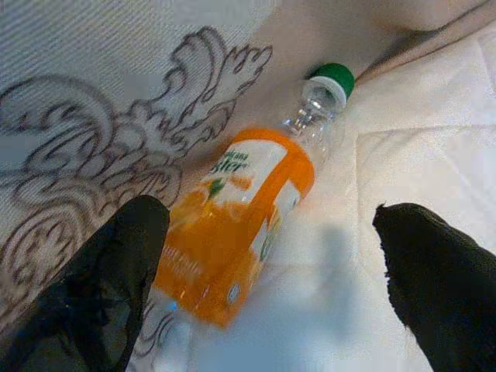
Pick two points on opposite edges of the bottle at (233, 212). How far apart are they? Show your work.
True size ≈ 14.9 cm
Edge pixels: (179, 304), (320, 67)
Size in the image = √((320 - 179)² + (304 - 67)²) = 276 px
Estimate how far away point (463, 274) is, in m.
0.07
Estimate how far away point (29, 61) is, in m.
0.08
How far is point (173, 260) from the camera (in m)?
0.14
